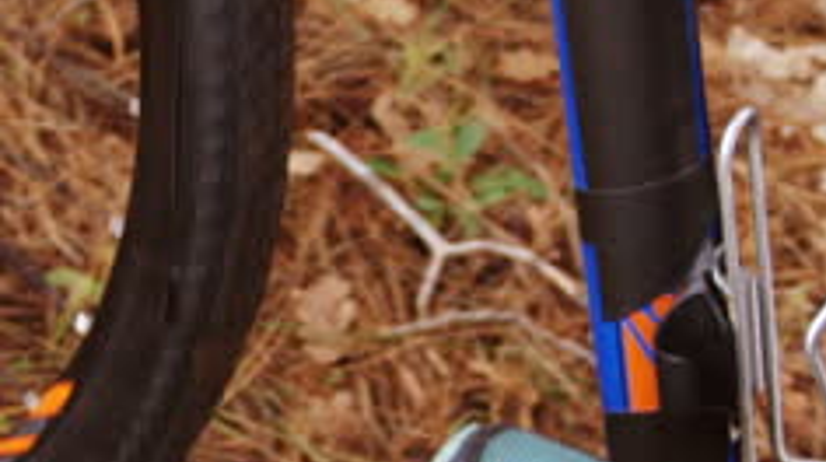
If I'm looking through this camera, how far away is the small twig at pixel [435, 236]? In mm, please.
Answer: ~1487mm.
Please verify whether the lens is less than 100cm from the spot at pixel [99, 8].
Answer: No.
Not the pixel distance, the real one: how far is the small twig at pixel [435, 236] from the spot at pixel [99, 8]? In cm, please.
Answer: ~25.4cm.
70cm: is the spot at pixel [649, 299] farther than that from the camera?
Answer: Yes.
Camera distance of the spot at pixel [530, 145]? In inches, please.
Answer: ~61.7in.
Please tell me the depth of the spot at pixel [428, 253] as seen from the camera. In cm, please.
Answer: ~151.1cm.
